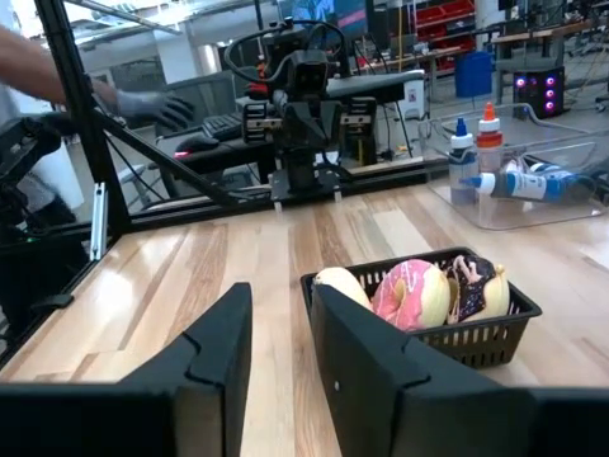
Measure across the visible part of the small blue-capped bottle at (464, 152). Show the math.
Actual size ≈ 11.2 cm
Edge pixels: (464, 123), (464, 205)
Apparent size = 205 - 123 = 82 px
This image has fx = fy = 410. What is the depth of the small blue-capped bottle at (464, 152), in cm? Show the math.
Depth = focal length · actual size / apparent size = 410 · 11.2 / 82 = 56.0 cm
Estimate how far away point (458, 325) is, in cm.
28.6
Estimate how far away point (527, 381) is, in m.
0.29
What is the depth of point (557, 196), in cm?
49.4
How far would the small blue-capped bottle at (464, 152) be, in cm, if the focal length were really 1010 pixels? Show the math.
Depth = focal length · actual size / apparent size = 1010 · 11.2 / 82 = 138.0 cm
